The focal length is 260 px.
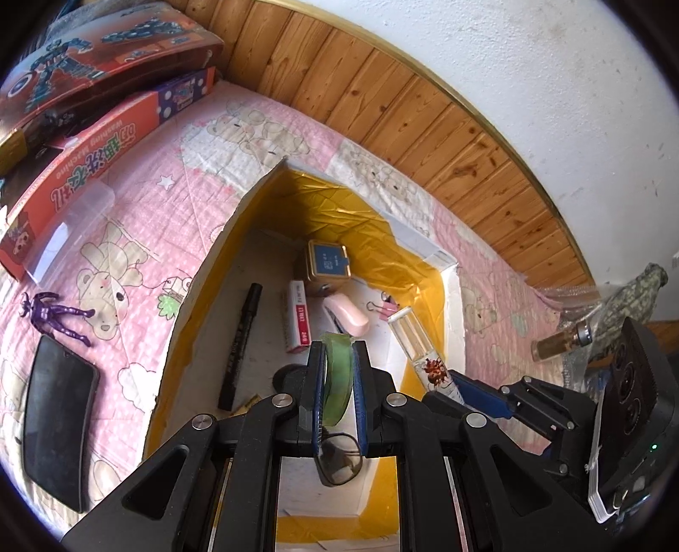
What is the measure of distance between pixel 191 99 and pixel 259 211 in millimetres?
301

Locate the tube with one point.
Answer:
[418,340]

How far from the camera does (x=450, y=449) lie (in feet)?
0.203

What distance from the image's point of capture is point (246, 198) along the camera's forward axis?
18.1 cm

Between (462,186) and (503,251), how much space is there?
0.256 m

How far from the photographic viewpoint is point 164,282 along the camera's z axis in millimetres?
224

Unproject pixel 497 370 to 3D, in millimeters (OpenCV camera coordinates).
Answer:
(319, 175, 423)

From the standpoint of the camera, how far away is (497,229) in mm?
584

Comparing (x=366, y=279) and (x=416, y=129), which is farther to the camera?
(x=416, y=129)

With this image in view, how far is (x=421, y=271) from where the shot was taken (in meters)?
0.286

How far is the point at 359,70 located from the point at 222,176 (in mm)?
324

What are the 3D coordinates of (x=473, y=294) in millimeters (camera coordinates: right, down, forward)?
(276, 25, 475)

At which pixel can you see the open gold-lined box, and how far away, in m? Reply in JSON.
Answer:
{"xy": [450, 271], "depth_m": 0.271}

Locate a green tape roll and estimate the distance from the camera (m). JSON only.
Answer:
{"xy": [338, 378], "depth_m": 0.109}

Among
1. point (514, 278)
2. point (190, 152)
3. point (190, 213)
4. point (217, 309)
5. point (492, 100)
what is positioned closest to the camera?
point (217, 309)

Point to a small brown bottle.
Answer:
(560, 344)

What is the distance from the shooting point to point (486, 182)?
493 millimetres

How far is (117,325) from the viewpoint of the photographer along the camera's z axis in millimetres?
181

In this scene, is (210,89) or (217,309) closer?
(217,309)

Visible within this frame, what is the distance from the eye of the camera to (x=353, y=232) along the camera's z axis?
10.60 inches

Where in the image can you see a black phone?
(60, 425)

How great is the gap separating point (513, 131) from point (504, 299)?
0.392 m
